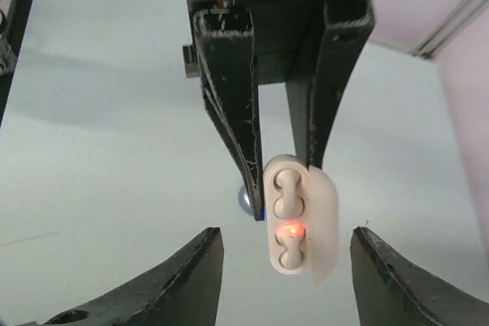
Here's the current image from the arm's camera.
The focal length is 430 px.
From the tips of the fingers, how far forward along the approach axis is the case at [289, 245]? 0.034 meters
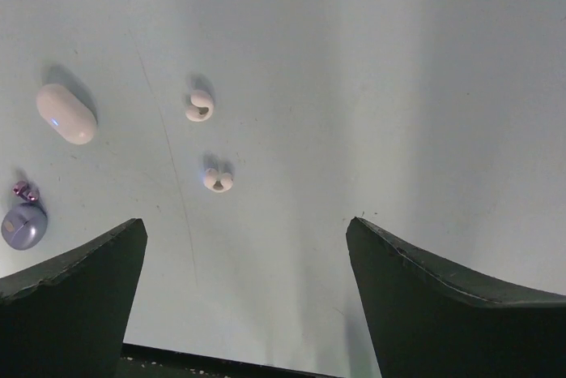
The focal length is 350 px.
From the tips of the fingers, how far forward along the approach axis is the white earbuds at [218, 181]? 0.126 meters
